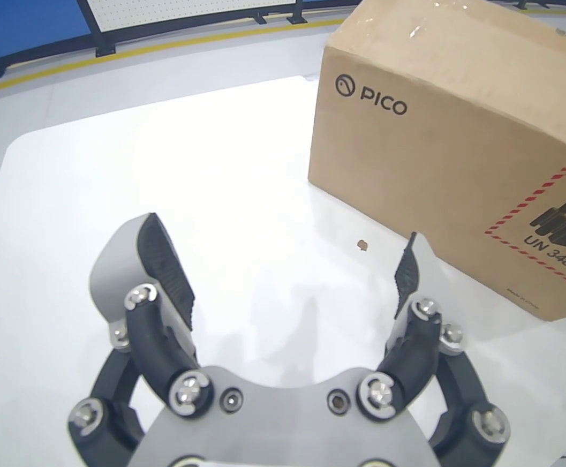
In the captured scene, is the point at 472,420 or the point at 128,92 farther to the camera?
the point at 128,92

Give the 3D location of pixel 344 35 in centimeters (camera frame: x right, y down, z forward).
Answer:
(4.8, -15.6, 19.0)

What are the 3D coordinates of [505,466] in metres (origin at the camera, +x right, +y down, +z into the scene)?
(0.177, 0.187, 0.185)

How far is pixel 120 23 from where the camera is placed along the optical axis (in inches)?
64.70

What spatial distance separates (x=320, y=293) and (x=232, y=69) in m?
1.779

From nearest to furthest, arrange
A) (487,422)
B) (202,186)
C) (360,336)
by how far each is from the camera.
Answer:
1. (487,422)
2. (360,336)
3. (202,186)

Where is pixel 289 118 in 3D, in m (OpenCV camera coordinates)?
(0.010, -0.181, 0.391)

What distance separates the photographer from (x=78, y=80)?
1.496 m

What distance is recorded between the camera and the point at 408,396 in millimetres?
66

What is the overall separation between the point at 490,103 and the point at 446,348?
0.165m

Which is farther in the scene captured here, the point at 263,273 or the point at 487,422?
the point at 263,273

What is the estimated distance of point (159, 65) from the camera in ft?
5.256

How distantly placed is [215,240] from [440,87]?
0.243m

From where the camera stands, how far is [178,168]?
336mm

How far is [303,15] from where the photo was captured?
208.0 cm

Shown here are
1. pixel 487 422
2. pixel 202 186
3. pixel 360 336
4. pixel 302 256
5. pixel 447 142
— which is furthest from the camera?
pixel 202 186

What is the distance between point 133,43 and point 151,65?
0.404 metres

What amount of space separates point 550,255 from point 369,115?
0.186 meters

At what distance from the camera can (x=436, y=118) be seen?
0.178m

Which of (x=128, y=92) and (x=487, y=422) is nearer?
(x=487, y=422)

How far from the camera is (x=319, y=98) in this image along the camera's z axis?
0.227m

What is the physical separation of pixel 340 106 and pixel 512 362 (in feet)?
0.924

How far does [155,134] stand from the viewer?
1.204 feet
